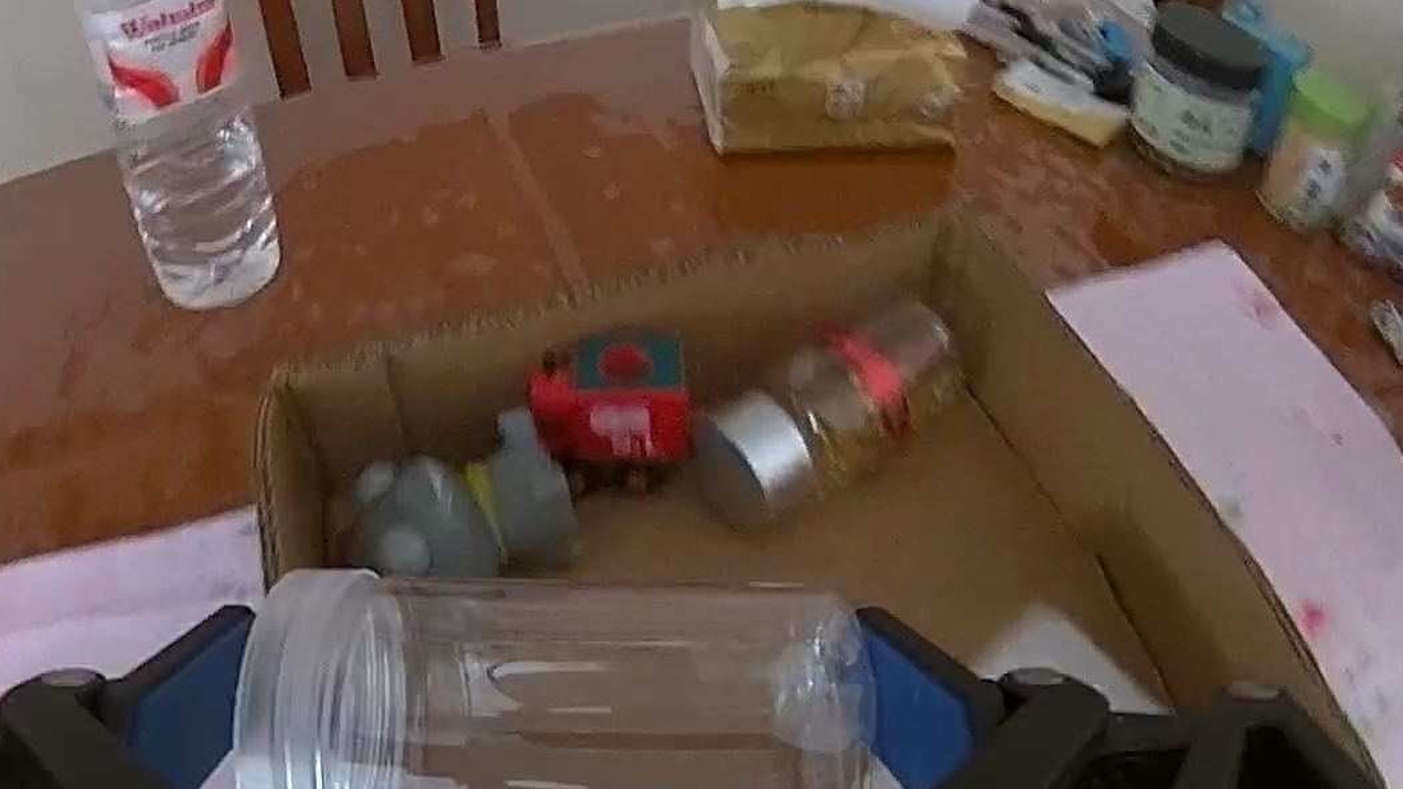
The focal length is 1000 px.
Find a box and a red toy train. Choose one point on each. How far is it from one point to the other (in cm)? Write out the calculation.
Box: pixel (1033, 497), depth: about 31.3 cm
Red toy train: pixel (608, 405), depth: about 29.9 cm
Gap in the image plane: about 15.1 cm
Depth gap = 31.3 - 29.9 = 1.4 cm
Total distance = sqrt(gap in the image plane^2 + depth gap^2) = sqrt(15.1^2 + 1.4^2) = 15.2 cm
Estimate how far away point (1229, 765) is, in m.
0.071
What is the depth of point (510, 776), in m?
0.127
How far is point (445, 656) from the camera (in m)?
0.132
